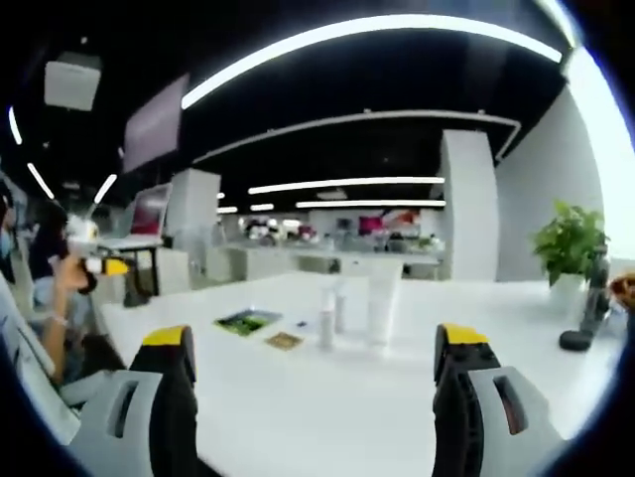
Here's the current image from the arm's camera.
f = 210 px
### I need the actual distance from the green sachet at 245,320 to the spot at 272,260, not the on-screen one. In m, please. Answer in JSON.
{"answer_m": 2.67}

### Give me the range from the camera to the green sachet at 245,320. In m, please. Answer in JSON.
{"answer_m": 0.49}

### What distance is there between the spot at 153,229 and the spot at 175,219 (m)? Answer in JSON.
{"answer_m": 4.08}

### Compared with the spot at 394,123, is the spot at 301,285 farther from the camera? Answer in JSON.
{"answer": false}

